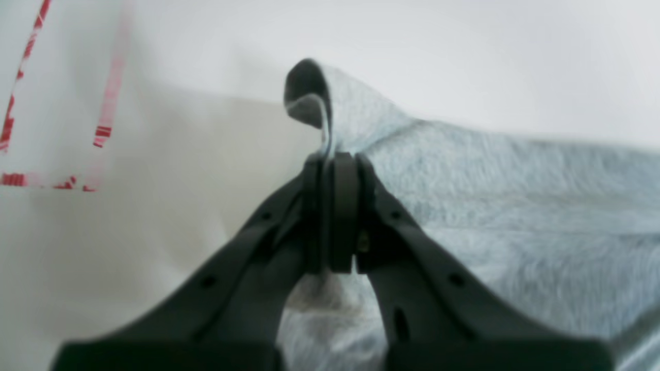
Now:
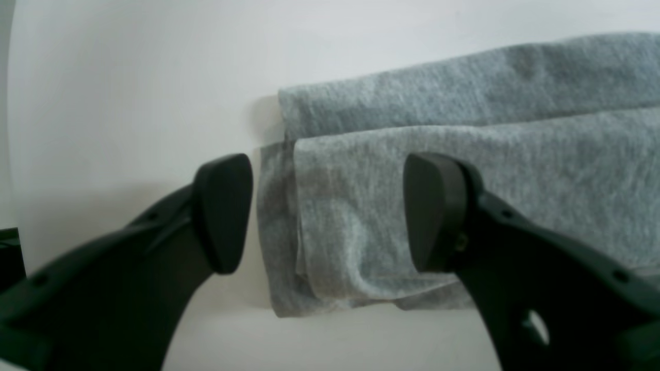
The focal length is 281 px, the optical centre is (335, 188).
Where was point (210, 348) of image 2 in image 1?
out of view
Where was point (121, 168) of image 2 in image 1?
out of view
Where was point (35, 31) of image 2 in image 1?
out of view
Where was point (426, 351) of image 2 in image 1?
out of view
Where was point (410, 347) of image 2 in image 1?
out of view
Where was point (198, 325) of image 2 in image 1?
out of view
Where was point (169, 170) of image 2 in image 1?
out of view
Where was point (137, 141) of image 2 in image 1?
out of view
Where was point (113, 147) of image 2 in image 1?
out of view
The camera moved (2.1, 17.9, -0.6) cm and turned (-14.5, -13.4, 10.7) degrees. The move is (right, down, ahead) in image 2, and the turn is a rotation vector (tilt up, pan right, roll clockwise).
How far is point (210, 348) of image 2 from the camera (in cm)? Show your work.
Same point in image 1: out of view, so can't triangulate
Depth ≈ 24.4 cm
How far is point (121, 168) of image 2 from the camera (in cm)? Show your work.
Same point in image 1: out of view, so can't triangulate
Depth ≈ 26.7 cm
